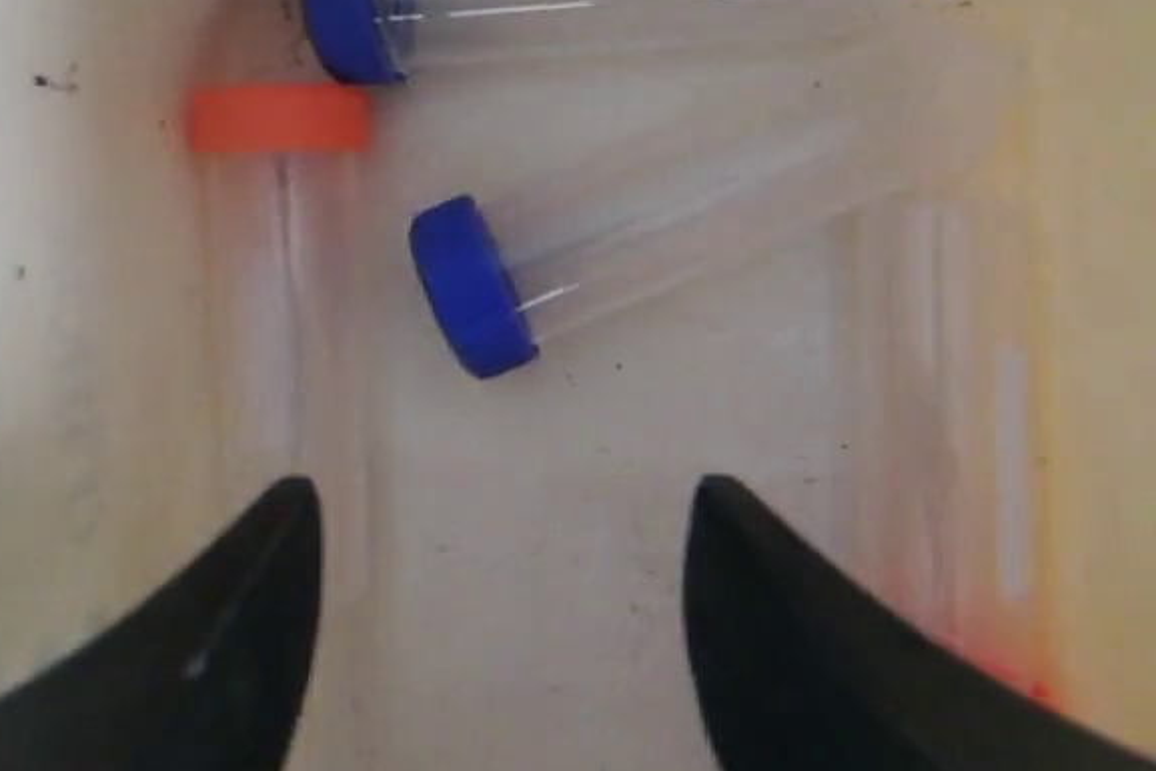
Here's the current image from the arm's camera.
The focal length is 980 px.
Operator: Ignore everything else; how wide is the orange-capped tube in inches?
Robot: It's about 0.5 inches across.
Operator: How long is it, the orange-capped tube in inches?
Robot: Roughly 1.4 inches at its longest.
